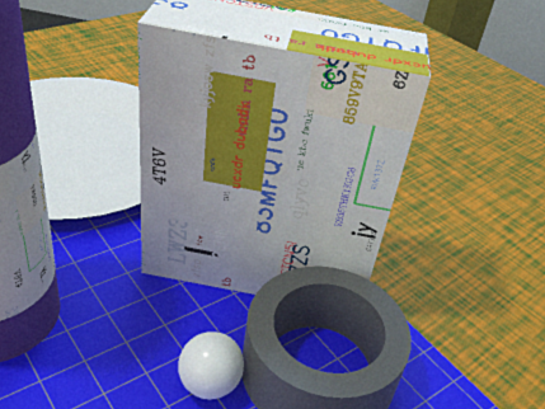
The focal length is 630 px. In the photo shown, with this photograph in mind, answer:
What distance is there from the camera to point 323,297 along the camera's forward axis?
0.462m

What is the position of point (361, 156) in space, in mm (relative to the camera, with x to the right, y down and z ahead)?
(57, -31, 406)

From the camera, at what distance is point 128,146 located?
62.8 cm

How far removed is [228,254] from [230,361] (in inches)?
3.78

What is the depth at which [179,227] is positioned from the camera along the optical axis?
46.9cm

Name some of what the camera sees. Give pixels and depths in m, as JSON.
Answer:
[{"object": "box", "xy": [269, 137], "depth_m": 0.408}, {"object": "ball", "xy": [211, 365], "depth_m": 0.400}]

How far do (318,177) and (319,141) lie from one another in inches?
1.11

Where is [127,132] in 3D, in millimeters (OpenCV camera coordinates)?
(-147, -73, 646)

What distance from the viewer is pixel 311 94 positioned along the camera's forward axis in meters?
0.384

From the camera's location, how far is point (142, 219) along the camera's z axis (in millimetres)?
469

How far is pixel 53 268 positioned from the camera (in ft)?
1.443

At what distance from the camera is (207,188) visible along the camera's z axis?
0.442 m

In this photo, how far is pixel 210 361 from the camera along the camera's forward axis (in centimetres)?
40.1
